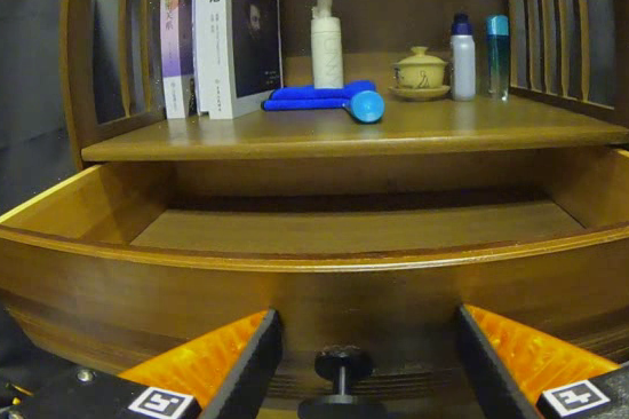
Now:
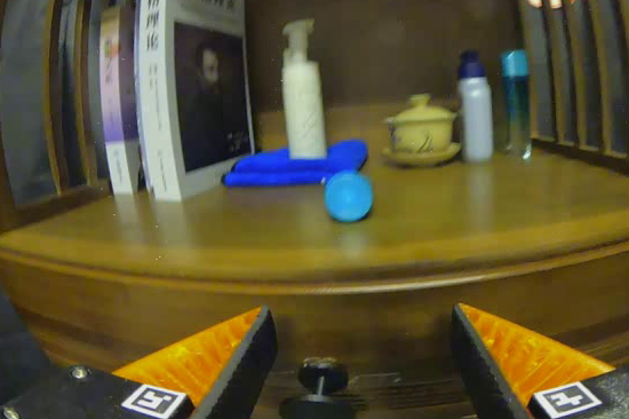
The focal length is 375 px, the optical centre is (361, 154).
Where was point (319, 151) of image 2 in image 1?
[338, 85]
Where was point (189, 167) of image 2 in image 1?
[239, 94]
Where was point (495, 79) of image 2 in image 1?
[481, 36]
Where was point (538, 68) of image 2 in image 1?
[517, 30]
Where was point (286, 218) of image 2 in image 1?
[320, 124]
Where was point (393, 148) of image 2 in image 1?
[397, 85]
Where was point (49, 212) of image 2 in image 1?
[120, 131]
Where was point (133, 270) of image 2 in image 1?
[217, 150]
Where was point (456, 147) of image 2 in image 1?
[447, 87]
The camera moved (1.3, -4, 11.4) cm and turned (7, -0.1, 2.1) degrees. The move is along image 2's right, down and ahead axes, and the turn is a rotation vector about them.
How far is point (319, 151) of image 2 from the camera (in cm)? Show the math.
In image 1: (338, 85)
Lens distortion: too large to triangulate
Depth ≈ 41.2 cm
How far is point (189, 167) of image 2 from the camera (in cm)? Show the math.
In image 1: (239, 94)
Lens distortion: too large to triangulate
Depth ≈ 33.2 cm
